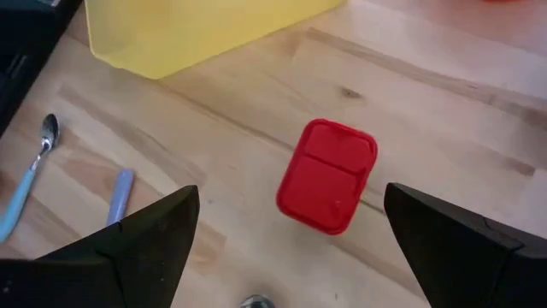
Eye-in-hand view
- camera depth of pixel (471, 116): 229 millimeters
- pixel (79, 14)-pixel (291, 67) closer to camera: pixel (291, 67)
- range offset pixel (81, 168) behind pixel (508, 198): 103 millimeters
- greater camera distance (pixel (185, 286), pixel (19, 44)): pixel (19, 44)
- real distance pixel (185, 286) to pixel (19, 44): 349 millimeters
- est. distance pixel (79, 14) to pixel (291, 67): 301 millimeters
